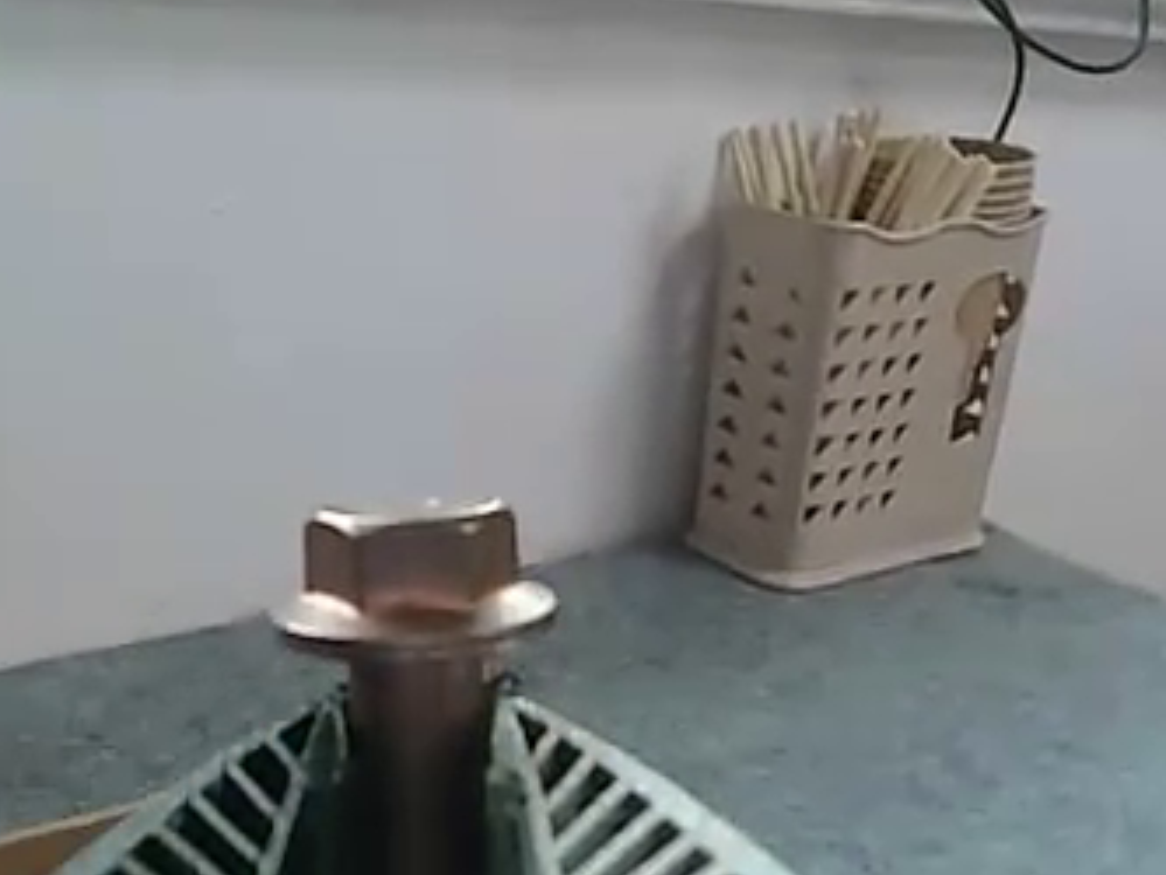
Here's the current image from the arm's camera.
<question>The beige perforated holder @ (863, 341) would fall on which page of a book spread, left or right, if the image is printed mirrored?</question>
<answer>left</answer>
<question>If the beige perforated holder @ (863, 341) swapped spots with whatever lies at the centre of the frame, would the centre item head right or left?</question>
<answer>right</answer>
